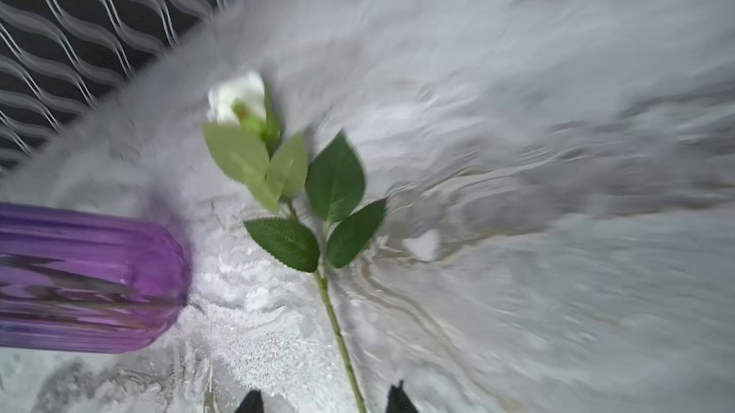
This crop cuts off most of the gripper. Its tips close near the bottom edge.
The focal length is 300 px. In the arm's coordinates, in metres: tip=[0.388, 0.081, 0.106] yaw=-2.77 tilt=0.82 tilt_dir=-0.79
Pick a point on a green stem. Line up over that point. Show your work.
Green stem: at (320, 279)
Where the gripper would land: (391, 372)
Offset right in the picture ≈ -0.047 m
Offset up in the picture ≈ 0.055 m
Picture right, in the arm's axes = (cos(yaw), sin(yaw)) = (cos(-2.77), sin(-2.77)) = (-0.932, -0.363)
Picture up, in the arm's axes = (-sin(yaw), cos(yaw)) = (0.363, -0.932)
Move = offset right * picture right + offset up * picture up = -0.047 * (-0.932, -0.363) + 0.055 * (0.363, -0.932) = (0.064, -0.034) m
Goal = tip + move = (0.388, 0.081) + (0.064, -0.034) = (0.452, 0.047) m
Distance to move = sqrt(0.064^2 + (-0.034)^2) = 0.072 m
Lined up already (within 0.02 m)? 0.072 >= 0.02, so no
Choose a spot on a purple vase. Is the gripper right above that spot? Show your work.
Purple vase: at (33, 277)
Where the gripper would land: (391, 372)
Offset right in the picture ≈ -0.194 m
Offset up in the picture ≈ 0.049 m
Picture right, in the arm's axes = (cos(yaw), sin(yaw)) = (cos(-2.77), sin(-2.77)) = (-0.932, -0.363)
Picture up, in the arm's axes = (-sin(yaw), cos(yaw)) = (0.363, -0.932)
Move = offset right * picture right + offset up * picture up = -0.194 * (-0.932, -0.363) + 0.049 * (0.363, -0.932) = (0.199, 0.025) m
Goal = tip + move = (0.388, 0.081) + (0.199, 0.025) = (0.587, 0.106) m
Distance to move = sqrt(0.199^2 + 0.025^2) = 0.201 m
Lined up (within 0.02 m)? 0.201 >= 0.02, so no
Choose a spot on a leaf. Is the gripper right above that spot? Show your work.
Leaf: at (356, 230)
Where the gripper would land: (391, 372)
Offset right in the picture ≈ -0.019 m
Offset up in the picture ≈ 0.085 m
Picture right, in the arm's axes = (cos(yaw), sin(yaw)) = (cos(-2.77), sin(-2.77)) = (-0.932, -0.363)
Picture up, in the arm's axes = (-sin(yaw), cos(yaw)) = (0.363, -0.932)
Move = offset right * picture right + offset up * picture up = -0.019 * (-0.932, -0.363) + 0.085 * (0.363, -0.932) = (0.049, -0.072) m
Goal = tip + move = (0.388, 0.081) + (0.049, -0.072) = (0.437, 0.009) m
Distance to move = sqrt(0.049^2 + (-0.072)^2) = 0.087 m
Lined up (within 0.02 m)? 0.087 >= 0.02, so no
